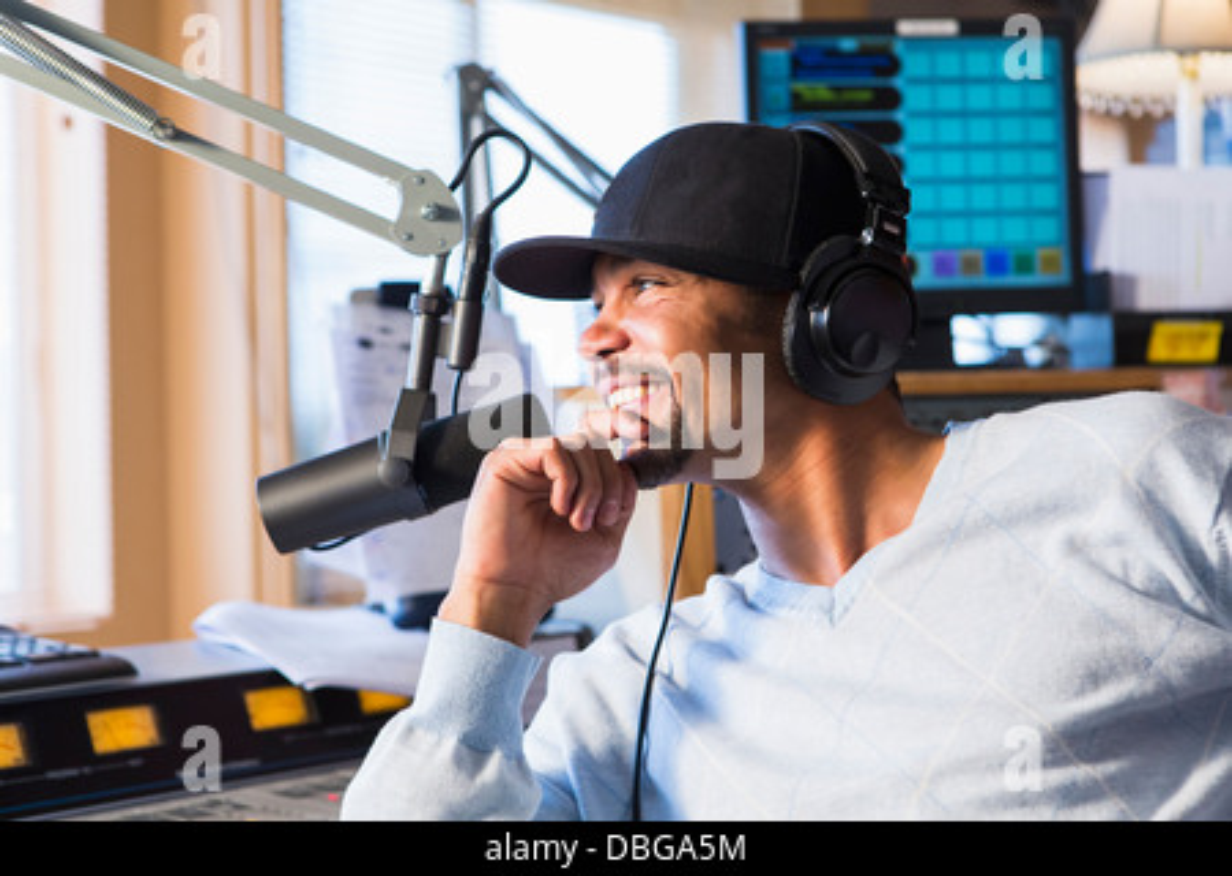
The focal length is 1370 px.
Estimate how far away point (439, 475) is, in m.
0.917
